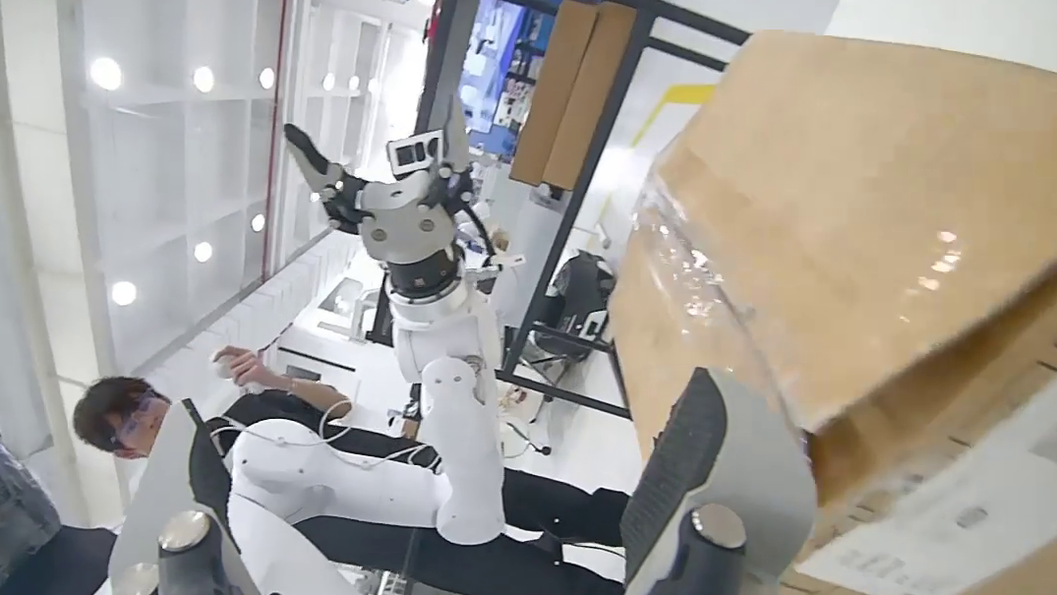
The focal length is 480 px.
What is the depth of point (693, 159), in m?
0.349
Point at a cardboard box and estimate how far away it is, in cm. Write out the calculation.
Location: (589, 37)
Opposite edges: (544, 182), (599, 5)
Apparent size = √((599 − 544)² + (182 − 5)²) = 185 px
Actual size ≈ 31.8 cm
Distance = focal length × actual size / apparent size = 480 × 31.8 / 185 = 82.5 cm
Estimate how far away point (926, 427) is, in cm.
14.9
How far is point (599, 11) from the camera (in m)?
0.807
